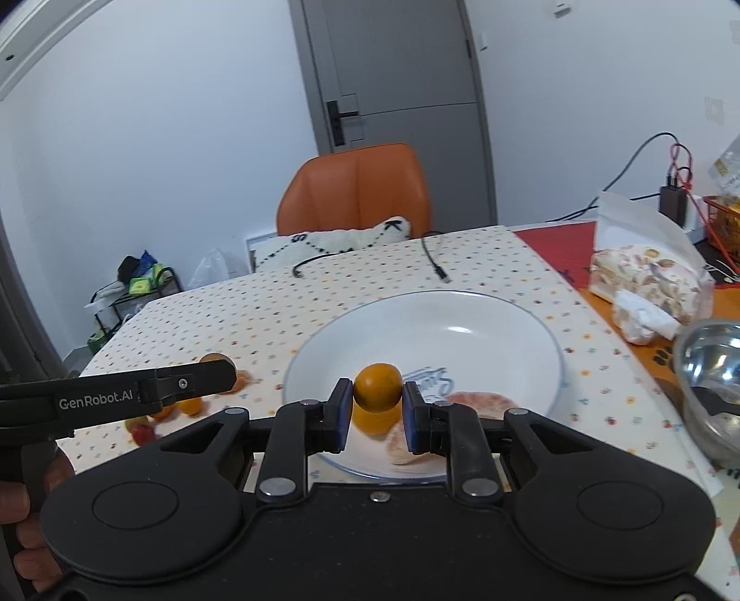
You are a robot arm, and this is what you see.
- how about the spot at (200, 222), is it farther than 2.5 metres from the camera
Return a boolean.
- False
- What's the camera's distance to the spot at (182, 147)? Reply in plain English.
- Close to 1.48 metres.
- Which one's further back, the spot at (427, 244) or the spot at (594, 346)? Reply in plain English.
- That would be the spot at (427, 244).
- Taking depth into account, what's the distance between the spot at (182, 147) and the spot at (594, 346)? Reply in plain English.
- I'd say 1.94 metres.
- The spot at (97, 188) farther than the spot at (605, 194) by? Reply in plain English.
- Approximately 1.19 metres.
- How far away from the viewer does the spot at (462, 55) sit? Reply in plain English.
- 1.39 metres, roughly.
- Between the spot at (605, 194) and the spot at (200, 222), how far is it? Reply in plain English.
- I get 1.88 metres.
